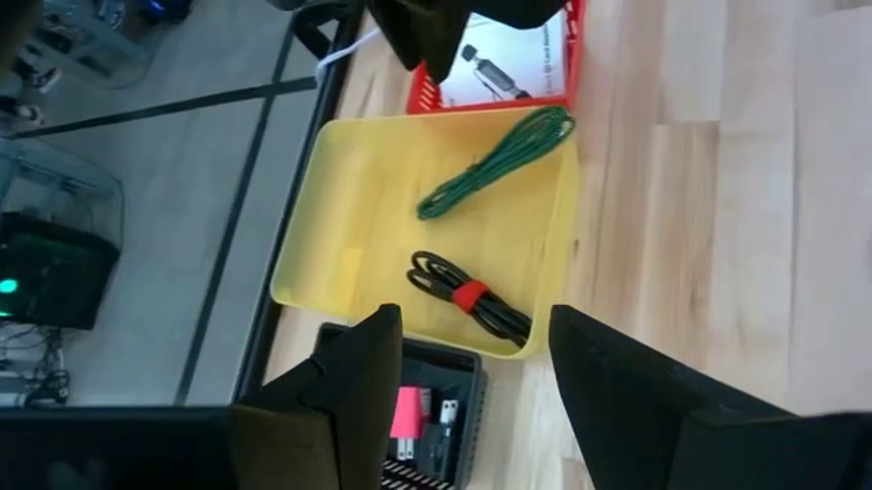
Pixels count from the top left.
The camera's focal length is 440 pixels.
How far past the fingertips, in the pointing direction, is the translucent yellow plastic bin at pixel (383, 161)? Answer: 384 millimeters
Tell me the sideways distance I'd have to cover to line up with the translucent yellow plastic bin. Answer: 72 millimeters to the left
